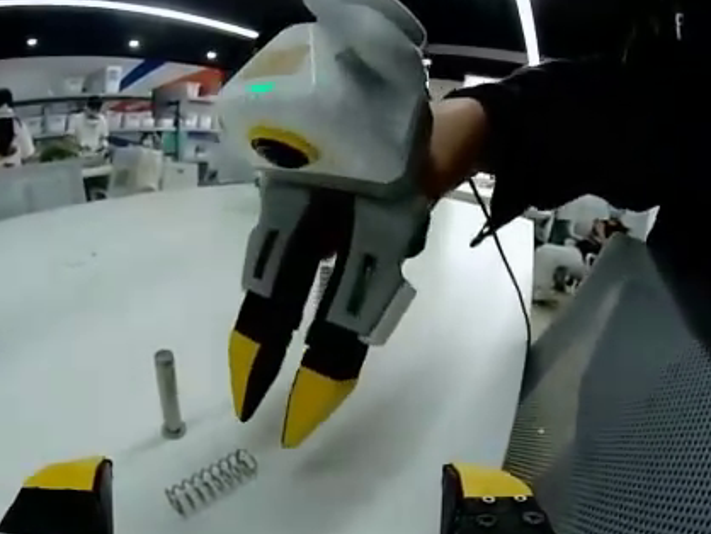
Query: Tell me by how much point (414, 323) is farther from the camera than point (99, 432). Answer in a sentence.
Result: Behind point (99, 432), at a greater camera distance, sits point (414, 323), by 0.225 m.
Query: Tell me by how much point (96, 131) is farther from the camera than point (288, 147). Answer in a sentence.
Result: Behind point (288, 147), at a greater camera distance, sits point (96, 131), by 2.759 m.
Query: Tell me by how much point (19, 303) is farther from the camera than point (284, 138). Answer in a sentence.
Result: Behind point (284, 138), at a greater camera distance, sits point (19, 303), by 0.166 m.
